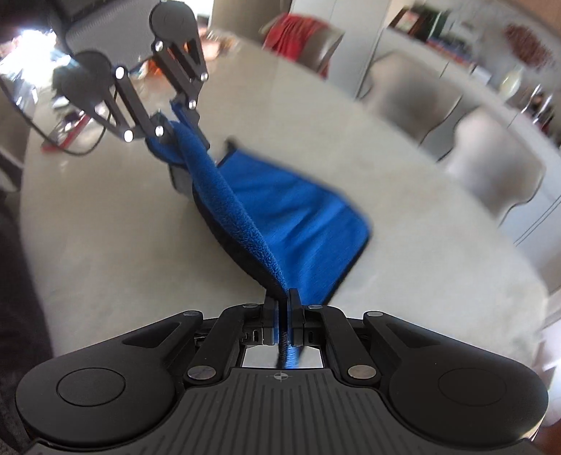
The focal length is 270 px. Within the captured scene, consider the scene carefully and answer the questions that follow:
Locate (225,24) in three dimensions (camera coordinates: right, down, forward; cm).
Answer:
(-59.1, -218.7, 226.1)

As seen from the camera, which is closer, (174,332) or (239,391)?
(239,391)

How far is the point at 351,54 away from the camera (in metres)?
1.314

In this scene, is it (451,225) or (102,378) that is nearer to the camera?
(102,378)

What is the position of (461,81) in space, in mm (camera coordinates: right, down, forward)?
(962, -786, 1047)

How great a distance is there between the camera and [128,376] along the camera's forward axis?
0.049 m

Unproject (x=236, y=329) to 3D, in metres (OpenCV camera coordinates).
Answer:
(-0.014, 0.032, 0.080)

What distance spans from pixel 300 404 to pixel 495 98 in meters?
1.578

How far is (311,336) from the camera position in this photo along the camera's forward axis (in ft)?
0.315

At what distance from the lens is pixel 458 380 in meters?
0.047

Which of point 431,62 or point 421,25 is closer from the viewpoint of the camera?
point 421,25

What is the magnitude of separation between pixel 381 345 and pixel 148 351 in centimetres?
6.6

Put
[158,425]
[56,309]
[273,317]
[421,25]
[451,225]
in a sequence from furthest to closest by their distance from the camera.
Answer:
[421,25]
[451,225]
[56,309]
[273,317]
[158,425]

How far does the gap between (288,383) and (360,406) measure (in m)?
0.017

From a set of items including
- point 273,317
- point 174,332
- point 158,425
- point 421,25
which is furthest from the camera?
point 421,25

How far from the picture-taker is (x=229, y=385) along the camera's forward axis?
5.2 centimetres

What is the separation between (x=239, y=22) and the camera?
231.5 centimetres

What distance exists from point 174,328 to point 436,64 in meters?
1.664

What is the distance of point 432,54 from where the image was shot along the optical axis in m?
1.107

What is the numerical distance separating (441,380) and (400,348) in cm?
1.7

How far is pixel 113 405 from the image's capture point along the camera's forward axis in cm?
3.9

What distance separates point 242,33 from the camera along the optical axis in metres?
2.441
